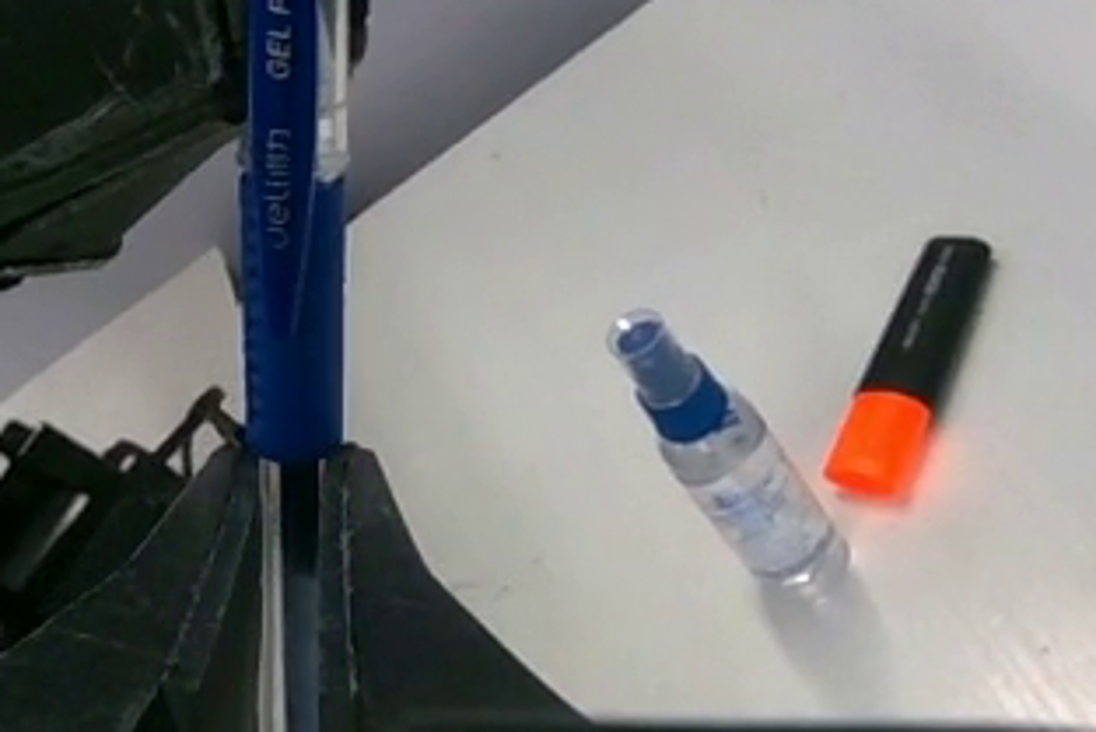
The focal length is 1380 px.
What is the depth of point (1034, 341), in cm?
45.9
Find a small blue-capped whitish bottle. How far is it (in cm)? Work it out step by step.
Location: (719, 450)
Edge pixels: (679, 481), (761, 421)
Span in the image = √((761 - 679)² + (481 - 421)²) = 102 px
Real span ≈ 3.0 cm
Distance = focal length × real span / span in the image = 1380 × 3.0 / 102 = 40.6 cm
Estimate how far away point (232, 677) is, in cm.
9.2
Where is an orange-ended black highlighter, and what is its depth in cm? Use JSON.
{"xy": [873, 460], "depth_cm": 44.9}
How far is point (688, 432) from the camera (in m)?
0.398
